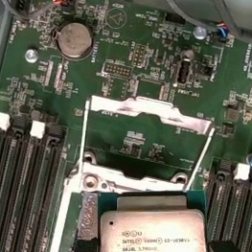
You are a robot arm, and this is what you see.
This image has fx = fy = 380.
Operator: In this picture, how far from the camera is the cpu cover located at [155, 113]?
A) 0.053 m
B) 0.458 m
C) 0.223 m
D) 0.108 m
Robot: C
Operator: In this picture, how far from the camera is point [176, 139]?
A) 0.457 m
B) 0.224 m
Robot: B
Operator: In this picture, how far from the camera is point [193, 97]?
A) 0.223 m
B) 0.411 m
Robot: A
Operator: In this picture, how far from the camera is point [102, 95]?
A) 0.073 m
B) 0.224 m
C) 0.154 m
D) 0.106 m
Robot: B
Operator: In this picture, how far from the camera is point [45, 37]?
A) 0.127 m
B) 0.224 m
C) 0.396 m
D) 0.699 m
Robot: B
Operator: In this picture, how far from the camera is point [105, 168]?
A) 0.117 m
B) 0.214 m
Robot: B
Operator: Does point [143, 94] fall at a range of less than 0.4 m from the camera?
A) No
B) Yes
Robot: B
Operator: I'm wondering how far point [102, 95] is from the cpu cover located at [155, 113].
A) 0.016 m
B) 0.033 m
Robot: B
